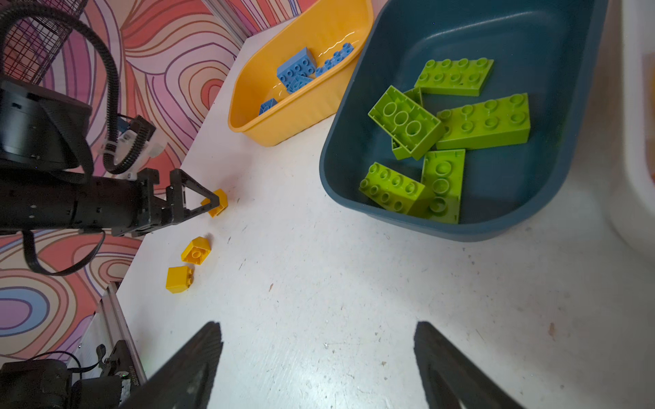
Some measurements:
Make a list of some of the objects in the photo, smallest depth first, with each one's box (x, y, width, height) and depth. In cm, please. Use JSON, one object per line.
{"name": "green toy brick", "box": [436, 93, 95, 57], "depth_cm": 18.0}
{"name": "dark blue plastic bin", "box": [320, 0, 287, 241], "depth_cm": 19.8}
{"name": "green toy brick", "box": [359, 162, 76, 54], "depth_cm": 20.0}
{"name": "green toy brick", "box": [368, 86, 77, 74], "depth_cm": 20.2}
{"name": "green toy brick", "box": [421, 149, 44, 75], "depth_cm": 20.3}
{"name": "green toy brick", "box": [415, 58, 79, 38], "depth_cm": 22.4}
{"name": "green toy brick", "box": [391, 138, 20, 22], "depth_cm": 22.6}
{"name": "green toy brick", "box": [404, 88, 19, 19], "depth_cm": 23.6}
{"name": "blue toy brick", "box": [316, 43, 38, 34], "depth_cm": 32.6}
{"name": "blue toy brick", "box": [277, 47, 39, 41], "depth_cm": 37.6}
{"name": "blue toy brick", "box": [287, 75, 25, 18], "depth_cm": 38.9}
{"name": "yellow plastic bin", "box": [228, 0, 146, 147], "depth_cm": 40.3}

